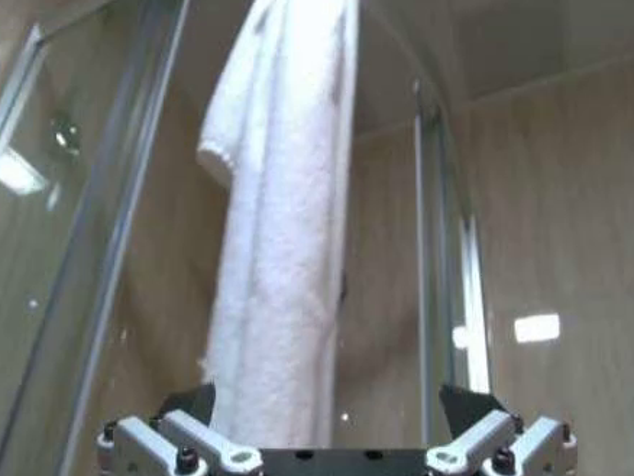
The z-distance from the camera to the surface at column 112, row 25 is 3.3 feet.
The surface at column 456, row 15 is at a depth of 4.5 feet.
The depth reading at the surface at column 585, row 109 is 4.7 feet.
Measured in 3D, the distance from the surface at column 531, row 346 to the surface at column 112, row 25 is 3.8 feet.
